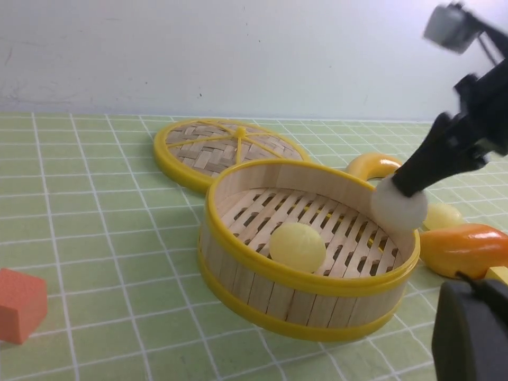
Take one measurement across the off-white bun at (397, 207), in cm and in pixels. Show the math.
Physical size ≈ 5.6 cm
Endpoints: (373, 193), (422, 222)
Size in pixels = √((422 - 373)² + (222 - 193)²) = 57 px
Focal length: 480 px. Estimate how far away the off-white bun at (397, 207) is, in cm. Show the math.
Distance from the camera = focal length × physical size / size in pixels = 480 × 5.6 / 57 = 47.2 cm
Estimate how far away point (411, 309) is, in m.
0.489
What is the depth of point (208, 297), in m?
0.433
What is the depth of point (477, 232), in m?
0.556
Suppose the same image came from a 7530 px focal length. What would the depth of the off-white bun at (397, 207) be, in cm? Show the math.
Distance from the camera = focal length × physical size / size in pixels = 7530 × 5.6 / 57 = 739.8 cm
